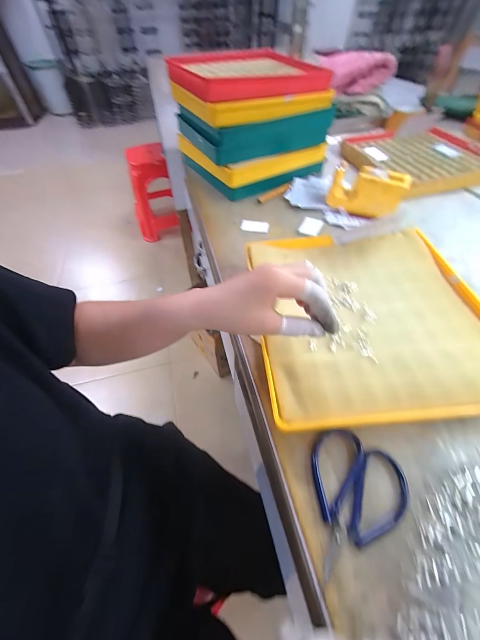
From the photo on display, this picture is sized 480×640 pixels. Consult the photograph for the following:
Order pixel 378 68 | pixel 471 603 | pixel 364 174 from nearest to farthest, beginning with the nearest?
pixel 471 603 < pixel 364 174 < pixel 378 68

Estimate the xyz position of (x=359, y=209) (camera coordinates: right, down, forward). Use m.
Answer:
(0.232, -0.219, 0.508)

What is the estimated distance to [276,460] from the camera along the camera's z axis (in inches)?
10.49

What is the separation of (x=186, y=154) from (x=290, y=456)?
0.683m

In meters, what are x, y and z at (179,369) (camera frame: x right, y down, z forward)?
(-0.267, 0.205, 1.114)

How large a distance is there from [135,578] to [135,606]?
22 mm

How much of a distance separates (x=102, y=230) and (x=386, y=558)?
6.679 ft

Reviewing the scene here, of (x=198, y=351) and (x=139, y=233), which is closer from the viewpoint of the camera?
(x=198, y=351)

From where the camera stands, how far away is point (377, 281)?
1.224 feet

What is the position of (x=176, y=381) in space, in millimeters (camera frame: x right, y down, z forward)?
(-276, 253, 1097)

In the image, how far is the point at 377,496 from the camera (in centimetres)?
25.0

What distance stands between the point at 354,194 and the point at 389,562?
1.717 ft

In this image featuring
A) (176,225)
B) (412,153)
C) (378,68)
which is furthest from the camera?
(176,225)

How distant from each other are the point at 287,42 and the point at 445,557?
1092 mm

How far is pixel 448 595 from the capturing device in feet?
0.681

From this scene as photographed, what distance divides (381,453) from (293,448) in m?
0.084

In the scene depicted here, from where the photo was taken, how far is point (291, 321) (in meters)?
0.238

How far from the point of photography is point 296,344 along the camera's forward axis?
11.90 inches

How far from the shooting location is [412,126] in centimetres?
71.5

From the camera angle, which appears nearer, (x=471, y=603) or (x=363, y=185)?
(x=471, y=603)

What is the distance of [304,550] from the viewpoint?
9.15 inches

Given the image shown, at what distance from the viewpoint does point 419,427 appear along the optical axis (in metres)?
0.280

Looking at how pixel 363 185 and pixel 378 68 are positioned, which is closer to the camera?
pixel 363 185
